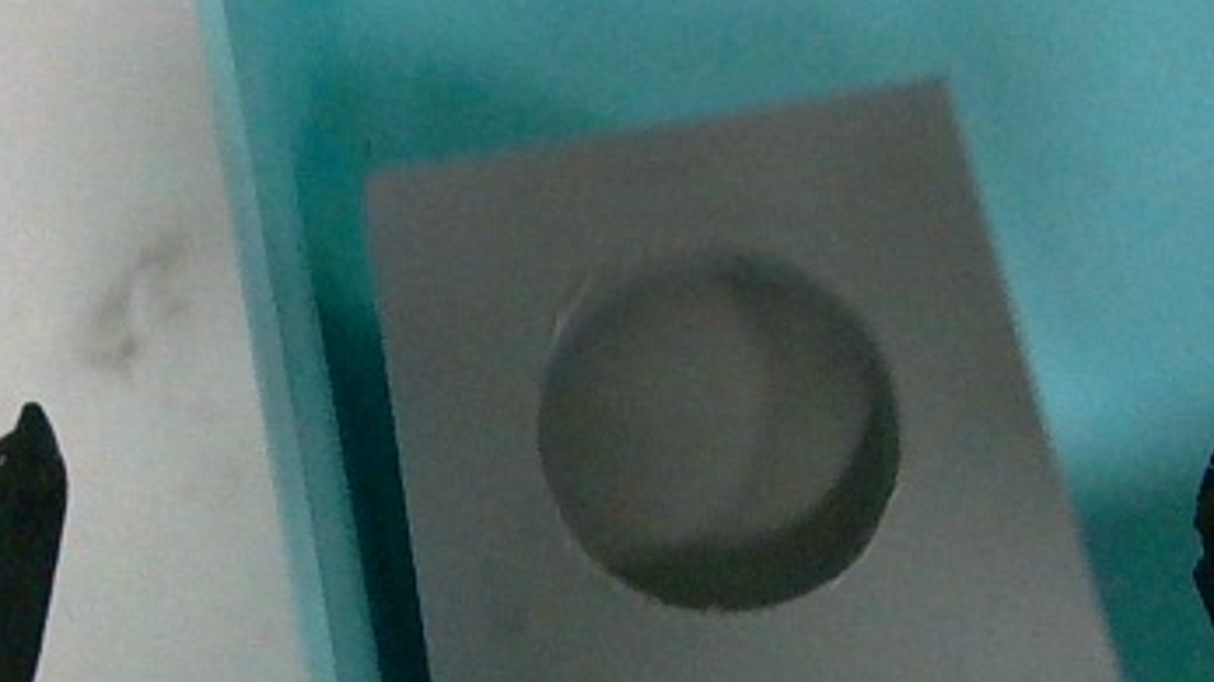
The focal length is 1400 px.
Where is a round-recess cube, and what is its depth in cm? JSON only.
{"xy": [739, 449], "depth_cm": 20.3}
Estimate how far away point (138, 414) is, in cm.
28.2
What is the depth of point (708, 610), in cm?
18.8
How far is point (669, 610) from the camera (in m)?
0.186
